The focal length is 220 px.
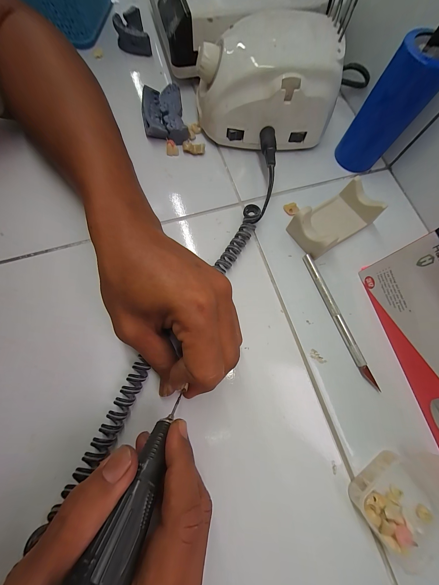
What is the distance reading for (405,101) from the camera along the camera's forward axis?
199 millimetres

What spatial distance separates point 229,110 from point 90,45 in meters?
0.24

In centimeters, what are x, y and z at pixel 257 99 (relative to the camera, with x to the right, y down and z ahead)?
(3.7, -18.9, 21.1)

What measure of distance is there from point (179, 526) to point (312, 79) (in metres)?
0.34

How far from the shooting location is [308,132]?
242 mm

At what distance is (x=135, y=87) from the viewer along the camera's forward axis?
1.028 ft

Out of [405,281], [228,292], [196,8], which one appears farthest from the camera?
[196,8]

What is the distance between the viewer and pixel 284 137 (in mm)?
241

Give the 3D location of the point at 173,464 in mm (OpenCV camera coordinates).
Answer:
(-27, 100, 125)

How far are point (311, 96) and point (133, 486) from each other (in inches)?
13.46

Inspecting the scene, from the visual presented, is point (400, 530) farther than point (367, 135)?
No

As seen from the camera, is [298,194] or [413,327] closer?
[413,327]

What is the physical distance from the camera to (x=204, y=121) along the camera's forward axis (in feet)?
0.81

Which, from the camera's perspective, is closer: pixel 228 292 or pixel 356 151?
pixel 228 292

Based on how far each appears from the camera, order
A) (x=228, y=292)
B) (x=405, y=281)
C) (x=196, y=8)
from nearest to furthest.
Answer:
1. (x=228, y=292)
2. (x=405, y=281)
3. (x=196, y=8)

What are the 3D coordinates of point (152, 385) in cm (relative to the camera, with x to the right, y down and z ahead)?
(-5.8, 8.1, 18.8)

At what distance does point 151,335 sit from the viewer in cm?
15.4

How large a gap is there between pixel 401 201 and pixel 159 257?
293mm

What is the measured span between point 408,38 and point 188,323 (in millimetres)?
286

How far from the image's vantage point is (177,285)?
0.422 feet

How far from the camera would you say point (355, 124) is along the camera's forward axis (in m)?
0.24

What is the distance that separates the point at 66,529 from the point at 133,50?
457mm

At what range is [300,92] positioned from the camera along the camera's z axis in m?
0.20
